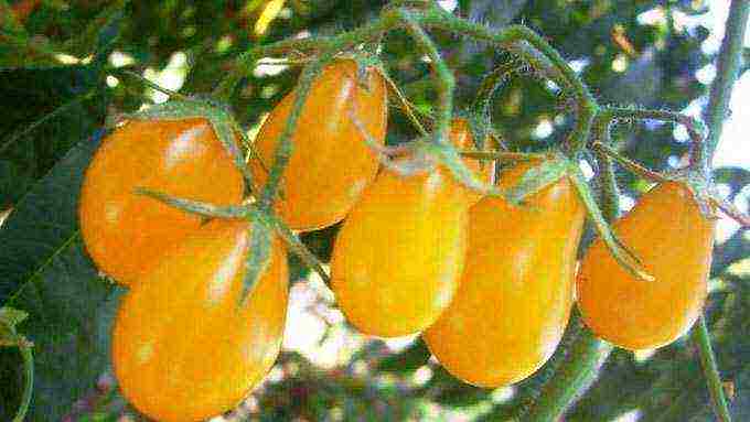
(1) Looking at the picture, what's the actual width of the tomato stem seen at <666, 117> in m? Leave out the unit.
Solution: 0.002
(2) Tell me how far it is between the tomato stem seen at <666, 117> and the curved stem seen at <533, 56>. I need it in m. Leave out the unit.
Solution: 0.032
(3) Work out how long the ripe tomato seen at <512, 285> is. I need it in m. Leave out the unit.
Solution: 0.045
